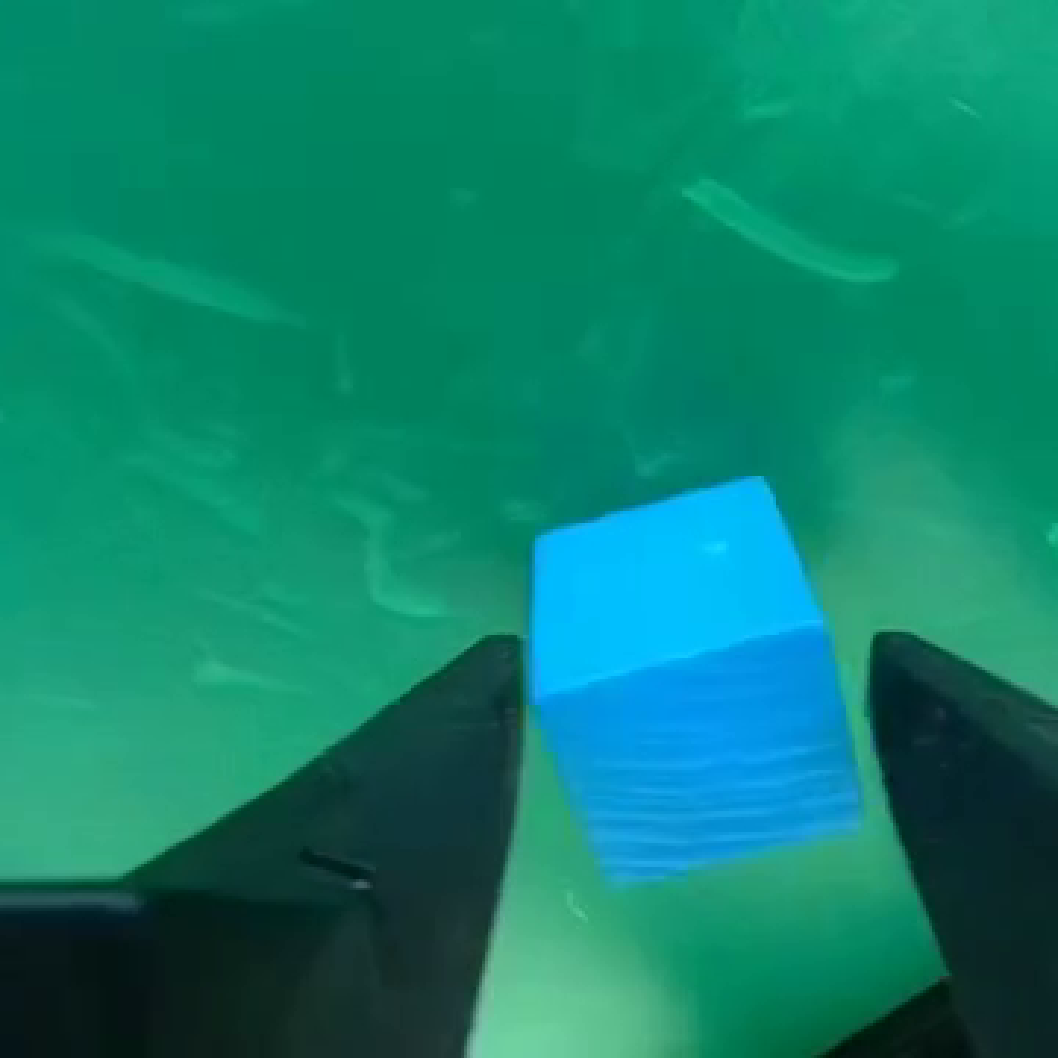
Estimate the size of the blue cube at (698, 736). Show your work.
Actual span ≈ 4.2 cm
Opposite edges: (638, 507), (732, 863)
Span in the image = √((732 - 638)² + (863 - 507)²) = 368 px
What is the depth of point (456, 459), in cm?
11.6
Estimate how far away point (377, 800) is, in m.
0.07
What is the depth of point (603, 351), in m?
0.11
